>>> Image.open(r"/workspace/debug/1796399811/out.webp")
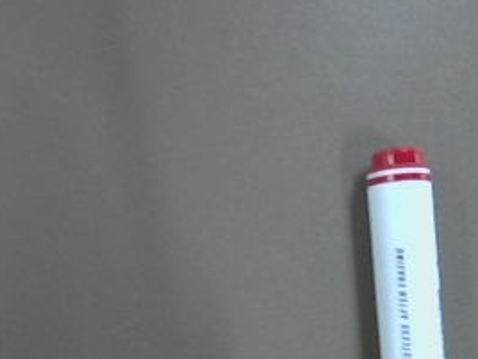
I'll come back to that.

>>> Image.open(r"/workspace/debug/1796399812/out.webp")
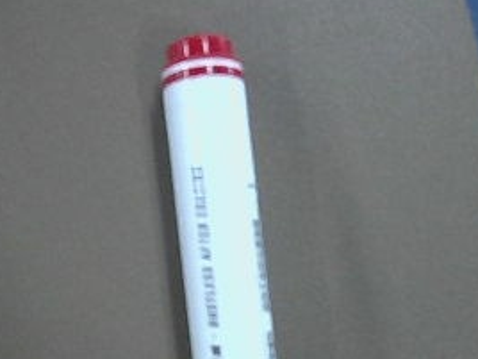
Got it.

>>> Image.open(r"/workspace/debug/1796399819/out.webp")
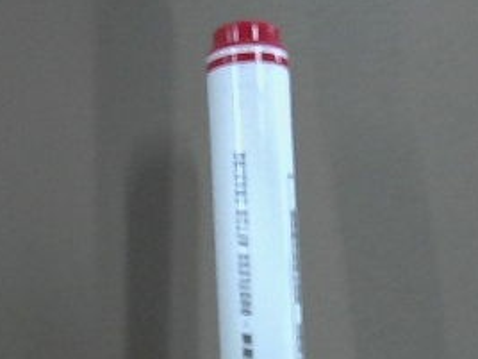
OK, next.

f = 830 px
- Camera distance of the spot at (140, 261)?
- Approx. 7 inches
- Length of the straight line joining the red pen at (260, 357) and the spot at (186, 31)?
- Approx. 3 inches
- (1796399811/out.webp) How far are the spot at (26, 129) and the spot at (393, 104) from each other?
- Approx. 4 inches
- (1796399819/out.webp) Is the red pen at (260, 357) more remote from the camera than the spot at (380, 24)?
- No
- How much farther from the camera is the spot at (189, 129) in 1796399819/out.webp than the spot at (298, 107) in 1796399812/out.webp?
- 1 inch
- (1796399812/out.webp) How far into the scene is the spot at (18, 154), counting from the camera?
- Approx. 6 inches
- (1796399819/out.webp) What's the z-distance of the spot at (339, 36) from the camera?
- Approx. 8 inches
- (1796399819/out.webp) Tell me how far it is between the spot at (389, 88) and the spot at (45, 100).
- Approx. 3 inches
